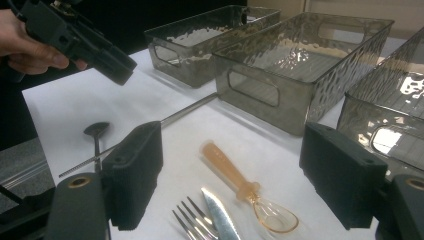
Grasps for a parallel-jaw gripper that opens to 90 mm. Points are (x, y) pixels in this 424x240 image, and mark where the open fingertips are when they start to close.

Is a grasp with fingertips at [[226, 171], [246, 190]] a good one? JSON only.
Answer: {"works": false, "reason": "too_narrow"}

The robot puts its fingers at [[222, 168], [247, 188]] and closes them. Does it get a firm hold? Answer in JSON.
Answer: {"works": false, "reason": "too_narrow"}

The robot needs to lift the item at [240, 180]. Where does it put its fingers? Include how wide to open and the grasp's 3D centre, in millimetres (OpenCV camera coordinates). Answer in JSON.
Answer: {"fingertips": [[220, 188], [248, 170]], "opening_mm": 37, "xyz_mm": [24, 62, 226]}

